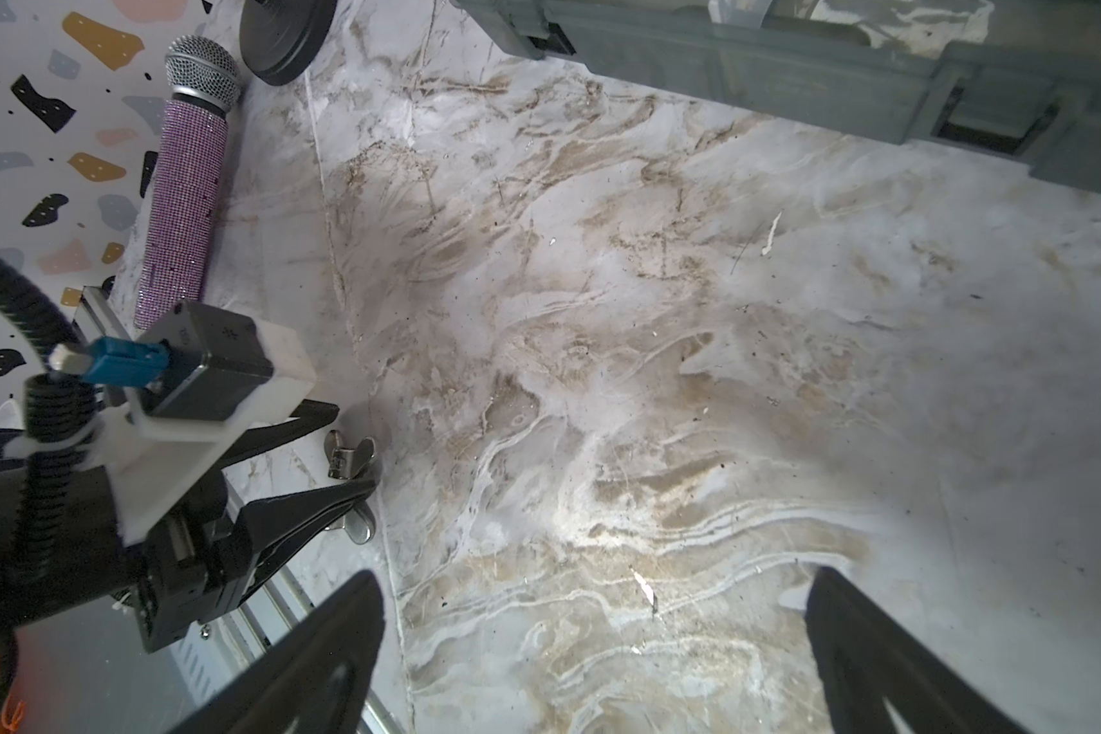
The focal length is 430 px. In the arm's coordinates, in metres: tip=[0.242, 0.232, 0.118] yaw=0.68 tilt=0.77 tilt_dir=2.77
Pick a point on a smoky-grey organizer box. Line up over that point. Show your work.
Smoky-grey organizer box: at (1062, 76)
Spot straight below the gripper: (701, 515)
Error right in the picture: about 0.110 m
Error up in the picture: about 0.120 m
Picture right, in the arm's axes = (cos(yaw), sin(yaw)) = (cos(0.68), sin(0.68)) = (0.778, 0.629)
Picture up, in the arm's axes = (-sin(yaw), cos(yaw)) = (-0.629, 0.778)
Move = error right * picture right + error up * picture up = 0.110 * (0.778, 0.629) + 0.120 * (-0.629, 0.778) = (0.010, 0.163) m
Goal = tip + move = (0.242, 0.232) + (0.010, 0.163) = (0.252, 0.395) m
Distance to move = sqrt(0.010^2 + 0.163^2) = 0.163 m
Lined up before the move (within 0.02 m)? 0.163 >= 0.02, so no
